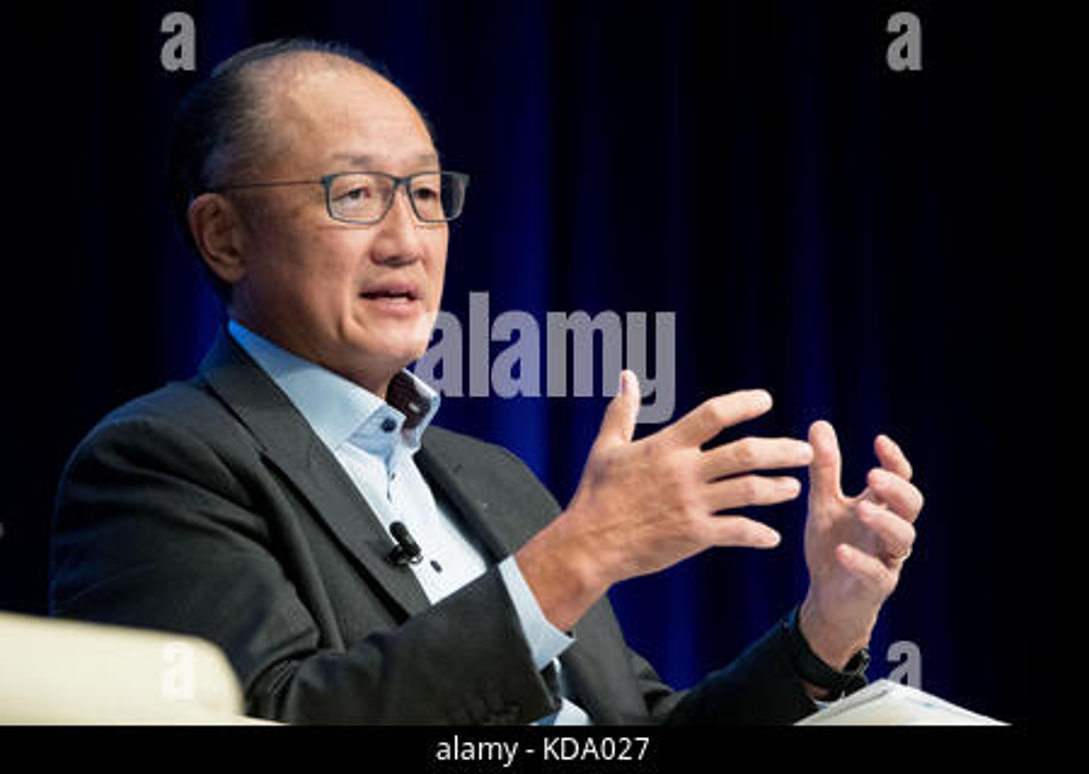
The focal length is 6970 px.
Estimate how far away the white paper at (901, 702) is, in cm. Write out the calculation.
Edges: (795, 724), (1007, 724)
Physical span: about 14.6 cm
Span in the image = 1007 - 795 = 212 px
Depth = focal length * physical span / span in the image = 6970 * 14.6 / 212 = 480.0 cm
